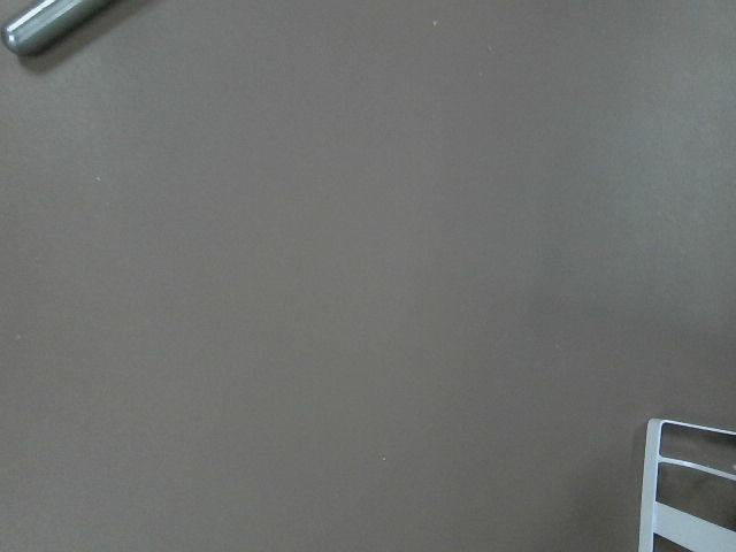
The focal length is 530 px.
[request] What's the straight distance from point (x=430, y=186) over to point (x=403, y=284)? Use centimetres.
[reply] approx. 7.7 cm
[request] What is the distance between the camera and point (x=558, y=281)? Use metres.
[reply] approx. 0.394 m
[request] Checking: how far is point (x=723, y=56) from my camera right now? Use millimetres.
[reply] approx. 441 mm
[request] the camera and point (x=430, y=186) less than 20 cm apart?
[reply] no
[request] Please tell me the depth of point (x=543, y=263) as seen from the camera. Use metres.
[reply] approx. 0.395 m
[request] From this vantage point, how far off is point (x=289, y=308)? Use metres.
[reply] approx. 0.370 m
